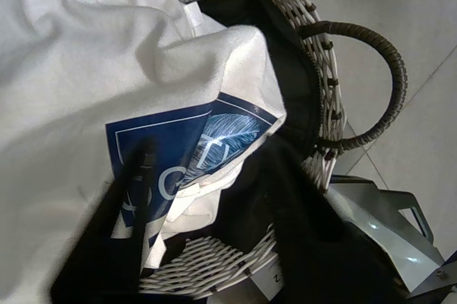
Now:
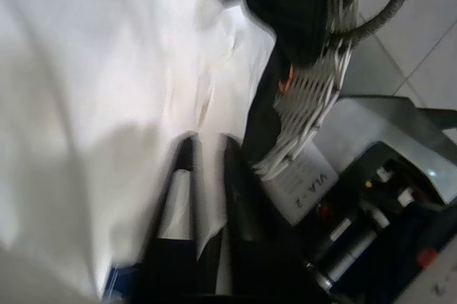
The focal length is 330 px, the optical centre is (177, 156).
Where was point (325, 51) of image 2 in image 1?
[313, 152]
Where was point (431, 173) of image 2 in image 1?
[390, 249]
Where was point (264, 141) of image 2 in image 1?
[255, 229]
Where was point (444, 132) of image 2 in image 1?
[400, 211]
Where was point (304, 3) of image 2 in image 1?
[299, 111]
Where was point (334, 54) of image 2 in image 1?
[321, 157]
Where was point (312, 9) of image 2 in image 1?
[305, 117]
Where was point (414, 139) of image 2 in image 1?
[377, 219]
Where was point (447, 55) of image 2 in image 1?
[399, 134]
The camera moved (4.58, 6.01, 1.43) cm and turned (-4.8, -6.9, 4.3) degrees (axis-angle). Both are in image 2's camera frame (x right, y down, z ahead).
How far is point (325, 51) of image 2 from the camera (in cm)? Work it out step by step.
Match in image 1: (313, 152)
Lens distortion: small
With the camera's turn undone = (313, 152) rotated by (4.8, 6.9, -4.3) degrees = (361, 111)
Shift in y = 111 - 51 = 60 px
Pixels from centre = 111 - 156 = -45 px
Depth = (focal length × move down - pixels from centre × move ahead) / shift = (330 × 6.01 - (-45) × 1.43) / 60 = (1983.3 - (-64.35)) / 60 = 2047.65 / 60 = 34.1 cm
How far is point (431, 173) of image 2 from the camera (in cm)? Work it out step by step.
Match in image 1: (390, 249)
Lens distortion: too large to triangulate
Depth ≈ 52.9 cm
